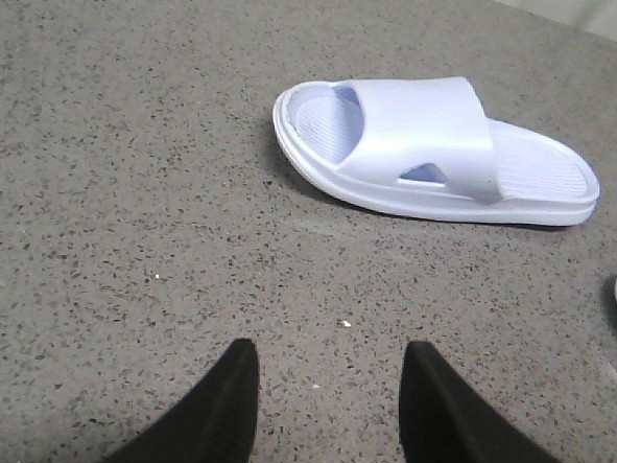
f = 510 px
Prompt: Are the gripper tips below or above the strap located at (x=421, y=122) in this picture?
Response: The gripper tips appear below the strap located at (x=421, y=122) in the picture.

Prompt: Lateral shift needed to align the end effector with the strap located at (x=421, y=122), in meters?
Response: 0.05 meters to the right, roughly.

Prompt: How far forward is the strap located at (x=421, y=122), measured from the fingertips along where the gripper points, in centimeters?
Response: 20 centimeters.

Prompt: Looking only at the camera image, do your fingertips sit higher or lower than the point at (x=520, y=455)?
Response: In the camera image, the fingertips appear higher than the point at (x=520, y=455).

